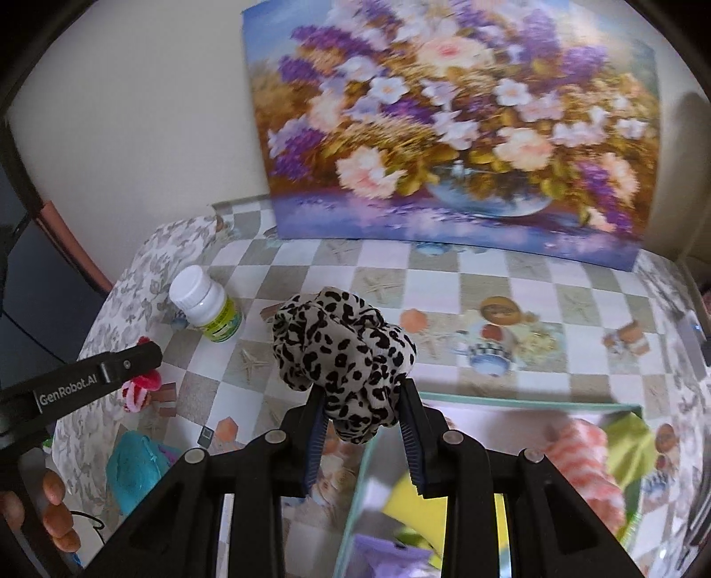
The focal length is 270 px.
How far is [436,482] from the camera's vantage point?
6.4 cm

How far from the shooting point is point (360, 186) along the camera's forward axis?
33.5 cm

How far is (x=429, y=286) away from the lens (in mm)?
324

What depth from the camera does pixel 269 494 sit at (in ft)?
0.179

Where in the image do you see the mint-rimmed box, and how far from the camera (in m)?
(523, 406), 0.208 m

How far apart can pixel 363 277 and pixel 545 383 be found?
9.94 inches

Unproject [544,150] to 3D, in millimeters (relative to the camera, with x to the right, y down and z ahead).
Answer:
(226, -200, 232)

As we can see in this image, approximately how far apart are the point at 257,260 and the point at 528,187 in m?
0.406

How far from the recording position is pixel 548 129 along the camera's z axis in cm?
21.3

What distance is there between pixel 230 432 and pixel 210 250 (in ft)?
1.130

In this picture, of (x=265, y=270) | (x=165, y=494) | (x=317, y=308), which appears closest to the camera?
(x=165, y=494)

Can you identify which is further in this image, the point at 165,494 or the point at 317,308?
the point at 317,308

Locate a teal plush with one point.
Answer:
[134,463]

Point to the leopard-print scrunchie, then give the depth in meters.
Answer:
[344, 351], 0.105 meters

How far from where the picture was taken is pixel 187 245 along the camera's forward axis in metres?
0.483

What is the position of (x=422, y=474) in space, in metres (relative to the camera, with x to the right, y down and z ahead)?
(0.018, 0.047, 0.068)

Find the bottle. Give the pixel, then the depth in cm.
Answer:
(205, 307), 26.8 cm

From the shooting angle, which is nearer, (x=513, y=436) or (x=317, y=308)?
(x=317, y=308)

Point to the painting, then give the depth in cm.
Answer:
(454, 128), 25.5 cm

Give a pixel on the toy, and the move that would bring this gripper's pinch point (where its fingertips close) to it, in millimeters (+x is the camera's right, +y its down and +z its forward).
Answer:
[139, 388], offset (-157, 17, 12)

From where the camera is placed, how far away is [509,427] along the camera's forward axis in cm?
21.6

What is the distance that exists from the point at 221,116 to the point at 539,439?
25.79 inches

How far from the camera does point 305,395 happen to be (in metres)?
0.274
